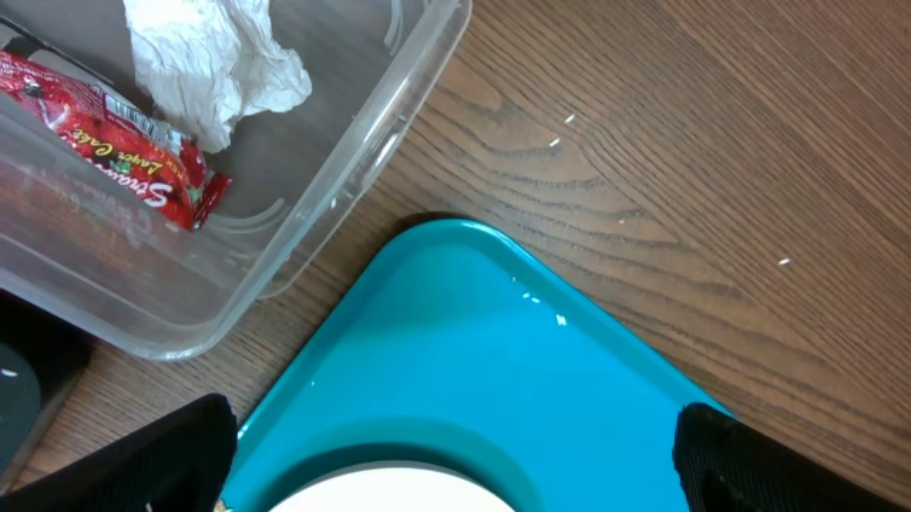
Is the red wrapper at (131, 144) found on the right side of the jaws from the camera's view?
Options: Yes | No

No

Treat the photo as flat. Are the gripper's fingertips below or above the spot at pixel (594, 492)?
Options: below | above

above

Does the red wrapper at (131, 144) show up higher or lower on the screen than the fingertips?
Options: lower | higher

higher

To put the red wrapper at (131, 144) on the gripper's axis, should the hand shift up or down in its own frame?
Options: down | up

up

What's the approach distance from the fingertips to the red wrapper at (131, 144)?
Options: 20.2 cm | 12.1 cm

12.1 cm

